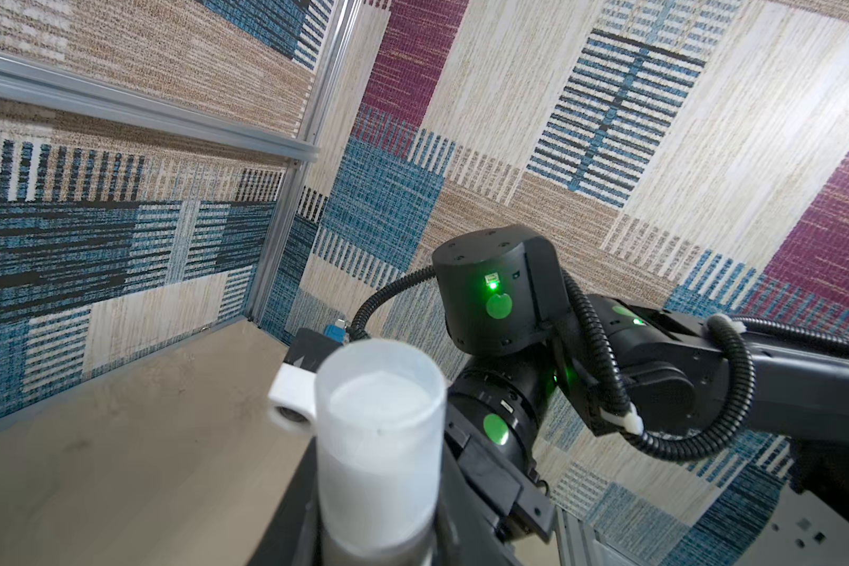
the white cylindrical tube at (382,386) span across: 2 cm
